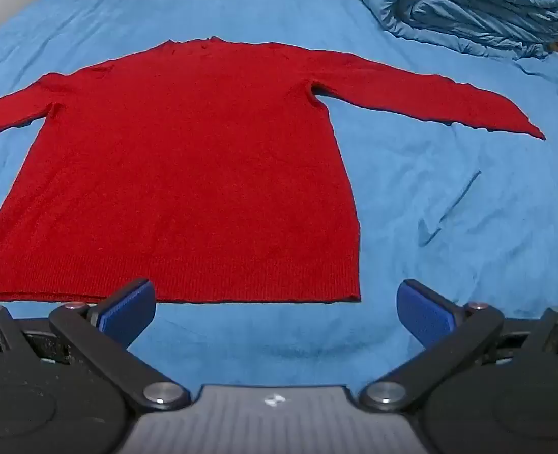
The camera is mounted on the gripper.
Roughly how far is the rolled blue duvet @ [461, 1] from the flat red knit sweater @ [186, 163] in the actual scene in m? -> 0.74
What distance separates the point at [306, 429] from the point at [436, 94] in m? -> 0.69
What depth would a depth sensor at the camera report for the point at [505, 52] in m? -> 0.77
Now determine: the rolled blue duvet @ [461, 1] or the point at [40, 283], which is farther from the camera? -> rolled blue duvet @ [461, 1]
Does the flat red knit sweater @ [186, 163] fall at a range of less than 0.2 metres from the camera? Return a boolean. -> false
